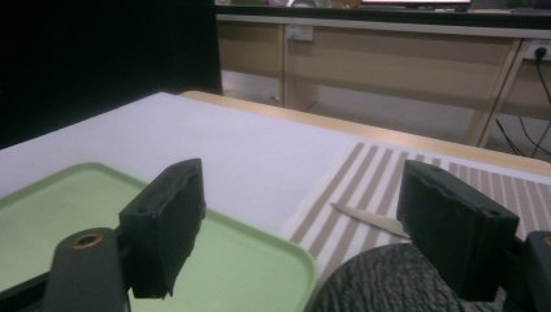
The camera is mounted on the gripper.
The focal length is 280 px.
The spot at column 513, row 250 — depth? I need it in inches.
2.5 inches
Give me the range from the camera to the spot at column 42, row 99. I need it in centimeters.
77.5 centimeters
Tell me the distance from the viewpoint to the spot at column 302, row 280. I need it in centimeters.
24.8 centimeters
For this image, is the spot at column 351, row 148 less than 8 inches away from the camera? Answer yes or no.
no
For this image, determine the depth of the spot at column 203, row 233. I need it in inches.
11.8 inches
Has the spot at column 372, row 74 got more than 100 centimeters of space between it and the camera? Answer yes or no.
yes
